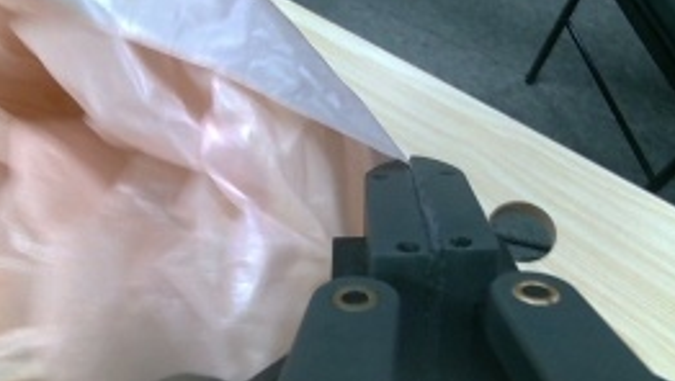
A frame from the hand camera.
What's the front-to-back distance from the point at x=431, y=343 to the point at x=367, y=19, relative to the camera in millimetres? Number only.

1390

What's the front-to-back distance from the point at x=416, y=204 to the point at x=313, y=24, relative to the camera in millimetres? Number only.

452

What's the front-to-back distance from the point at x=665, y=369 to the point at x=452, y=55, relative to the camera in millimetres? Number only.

1019

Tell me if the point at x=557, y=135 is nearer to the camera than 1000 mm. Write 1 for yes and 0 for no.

0

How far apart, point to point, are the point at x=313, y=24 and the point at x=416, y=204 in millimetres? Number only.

484

